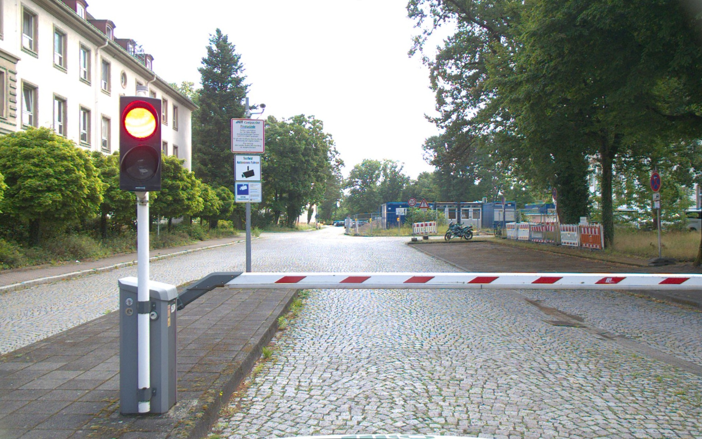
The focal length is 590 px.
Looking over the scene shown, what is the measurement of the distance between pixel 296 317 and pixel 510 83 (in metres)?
10.7

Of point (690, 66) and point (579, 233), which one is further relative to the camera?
point (579, 233)

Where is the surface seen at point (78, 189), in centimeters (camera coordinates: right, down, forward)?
(-965, -88, 2043)

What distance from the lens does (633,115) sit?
16824 mm

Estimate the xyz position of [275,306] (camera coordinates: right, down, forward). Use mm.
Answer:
(-1308, 1386, 9461)

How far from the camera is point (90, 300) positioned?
38.7 feet

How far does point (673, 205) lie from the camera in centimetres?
4355

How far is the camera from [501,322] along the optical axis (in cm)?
969

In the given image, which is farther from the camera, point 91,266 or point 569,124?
point 569,124

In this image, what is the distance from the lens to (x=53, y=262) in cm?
2004

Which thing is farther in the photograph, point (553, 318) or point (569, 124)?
point (569, 124)

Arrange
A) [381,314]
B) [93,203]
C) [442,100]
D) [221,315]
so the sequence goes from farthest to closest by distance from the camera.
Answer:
[442,100] > [93,203] > [381,314] > [221,315]

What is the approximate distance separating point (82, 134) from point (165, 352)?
3483cm

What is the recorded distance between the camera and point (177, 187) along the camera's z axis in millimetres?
31686

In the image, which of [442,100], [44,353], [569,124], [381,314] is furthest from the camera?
[442,100]

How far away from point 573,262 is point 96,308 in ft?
54.0

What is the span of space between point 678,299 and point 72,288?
1356 centimetres

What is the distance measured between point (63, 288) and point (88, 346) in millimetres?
9236

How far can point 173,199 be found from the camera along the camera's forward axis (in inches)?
1238

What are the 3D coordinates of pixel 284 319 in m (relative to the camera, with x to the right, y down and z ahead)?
(-1.02, 1.38, 8.28)

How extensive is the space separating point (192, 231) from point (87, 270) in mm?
24000

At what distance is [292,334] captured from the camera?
800cm

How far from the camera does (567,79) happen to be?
1745 centimetres
